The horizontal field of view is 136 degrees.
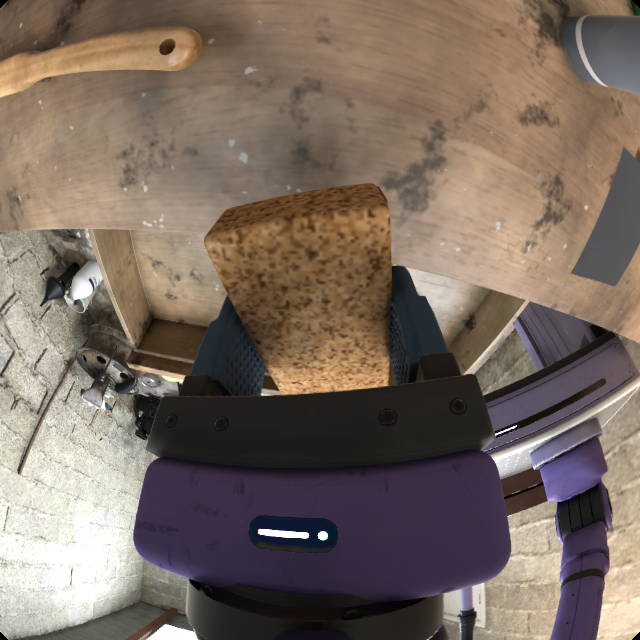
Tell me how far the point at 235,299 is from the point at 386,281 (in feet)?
0.184

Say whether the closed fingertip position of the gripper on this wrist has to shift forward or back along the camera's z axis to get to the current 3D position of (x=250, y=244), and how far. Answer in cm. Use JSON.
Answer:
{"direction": "back", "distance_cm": 4.9}

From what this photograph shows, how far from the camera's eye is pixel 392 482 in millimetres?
48

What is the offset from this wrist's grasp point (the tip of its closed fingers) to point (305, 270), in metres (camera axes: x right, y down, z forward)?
(-0.005, -0.010, -0.042)

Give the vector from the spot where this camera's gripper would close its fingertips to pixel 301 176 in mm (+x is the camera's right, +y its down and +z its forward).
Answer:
(-11, -79, 14)

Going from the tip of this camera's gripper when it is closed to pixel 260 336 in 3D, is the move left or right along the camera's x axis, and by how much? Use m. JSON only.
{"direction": "left", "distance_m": 0.026}

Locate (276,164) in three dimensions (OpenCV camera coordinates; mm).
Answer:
(-26, -92, 139)

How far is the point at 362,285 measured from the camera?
93mm

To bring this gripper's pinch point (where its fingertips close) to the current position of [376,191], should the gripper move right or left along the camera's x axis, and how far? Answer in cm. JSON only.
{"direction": "right", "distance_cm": 1.9}

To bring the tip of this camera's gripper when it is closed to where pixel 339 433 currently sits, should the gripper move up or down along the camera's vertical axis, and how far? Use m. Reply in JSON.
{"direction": "down", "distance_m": 0.033}

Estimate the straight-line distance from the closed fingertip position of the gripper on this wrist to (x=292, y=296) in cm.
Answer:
3.5

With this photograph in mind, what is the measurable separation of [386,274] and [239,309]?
0.187ft

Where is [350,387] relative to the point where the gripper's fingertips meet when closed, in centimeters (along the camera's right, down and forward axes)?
(1.6, 4.3, 1.1)

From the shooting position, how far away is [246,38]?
82 millimetres

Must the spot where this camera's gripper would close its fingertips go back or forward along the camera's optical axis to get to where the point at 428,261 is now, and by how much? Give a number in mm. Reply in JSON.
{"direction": "forward", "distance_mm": 55}

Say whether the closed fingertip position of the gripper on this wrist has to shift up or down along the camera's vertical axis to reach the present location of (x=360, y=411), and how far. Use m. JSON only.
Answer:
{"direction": "down", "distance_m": 0.029}

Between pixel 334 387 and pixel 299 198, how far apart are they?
0.320 feet

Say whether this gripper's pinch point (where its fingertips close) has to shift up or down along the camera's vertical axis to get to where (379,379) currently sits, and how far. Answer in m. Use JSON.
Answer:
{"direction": "down", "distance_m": 0.038}

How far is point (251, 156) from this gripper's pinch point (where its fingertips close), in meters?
0.098

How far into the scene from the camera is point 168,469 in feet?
0.184
